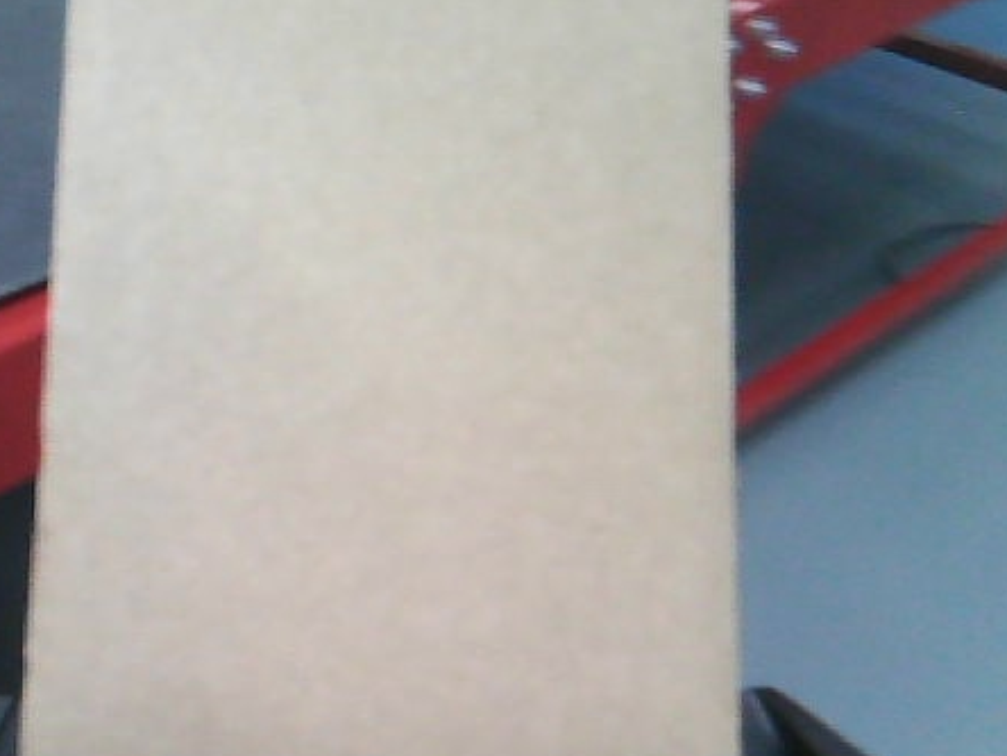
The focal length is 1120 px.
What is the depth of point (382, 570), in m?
0.082
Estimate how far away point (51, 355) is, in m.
0.084
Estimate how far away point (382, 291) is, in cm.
8.4
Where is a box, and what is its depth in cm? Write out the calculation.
Pixel: (379, 409)
Endpoints: (39, 499), (733, 499)
Size in pixels = 733 - 39 = 694 px
Physical size ≈ 5.1 cm
Depth = focal length · physical size / size in pixels = 1120 · 5.1 / 694 = 8.2 cm
